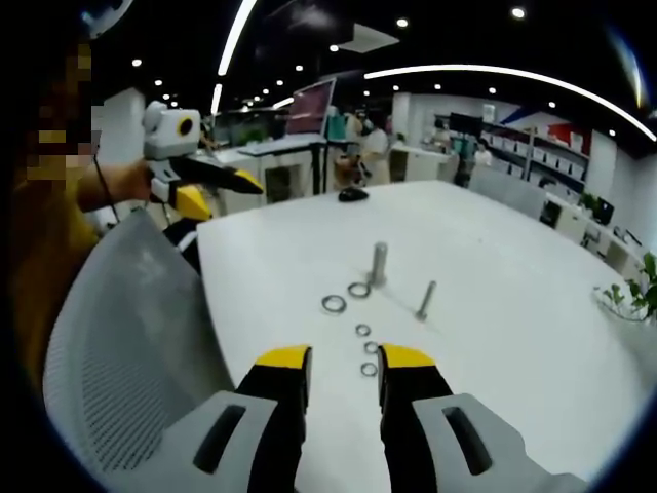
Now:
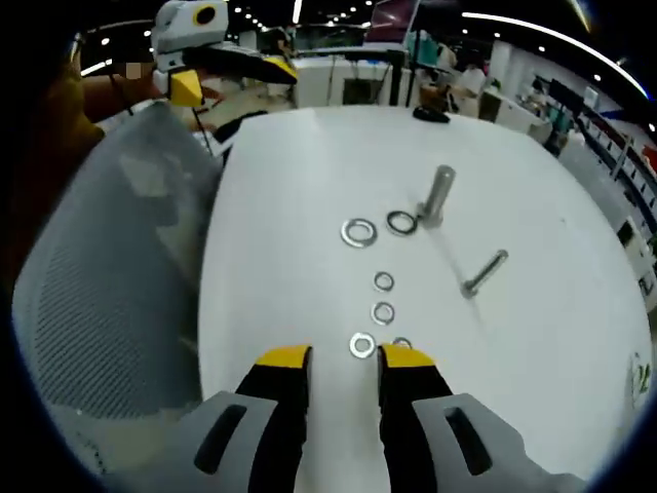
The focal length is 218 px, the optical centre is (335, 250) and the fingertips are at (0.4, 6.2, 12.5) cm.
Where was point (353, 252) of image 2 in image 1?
[334, 318]
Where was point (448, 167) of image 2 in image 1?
[382, 243]
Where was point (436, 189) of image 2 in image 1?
[377, 260]
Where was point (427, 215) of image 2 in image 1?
[375, 279]
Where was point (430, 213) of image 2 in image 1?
[376, 277]
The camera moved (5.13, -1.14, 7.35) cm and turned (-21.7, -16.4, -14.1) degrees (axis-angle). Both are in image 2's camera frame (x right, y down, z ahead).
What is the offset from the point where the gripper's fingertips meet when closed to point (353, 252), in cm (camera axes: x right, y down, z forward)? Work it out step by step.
Match in image 1: (334, 318)
Lens distortion: small
Without the rotation = (334, 318) rotated by (21.7, 16.4, 14.1) degrees = (390, 240)
Parallax in x = 390 − 353 = 37 px
Pixels from centre = 390 − 335 = 55 px
Depth = (focal length × move right − pixels from centre × move ahead) / parallax = (218 × 5.13 − 55 × 7.35) / 37 = (1118.34 − 404.25) / 37 = 714.09 / 37 = 19.3 cm
Right of the camera = (x − centre x) × depth / focal length = (353 − 335) × 19.3 / 218 = 1.6 cm
Down from the camera = (y − centre y) × depth / focal length = (252 − 250) × 19.3 / 218 = 0.2 cm
Offset = (right, down, depth) − fingertips = (1.6, 0.2, 19.3) − (0.4, 6.2, 12.5) = (1.2, -6.0, 6.8) cm
Between the fingers? no
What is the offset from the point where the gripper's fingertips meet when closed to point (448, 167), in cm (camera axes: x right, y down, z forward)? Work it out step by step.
Match in image 1: (382, 243)
Lens distortion: too large to triangulate
Depth by eye ≈ 17.4 cm
Right of the camera ≈ 10.5 cm
Down from the camera ≈ -7.7 cm
Offset = (right, down, depth) − fingertips = (10.5, -7.7, 17.4) − (0.4, 6.2, 12.5) = (10.1, -13.9, 4.9) cm
Between the fingers? no
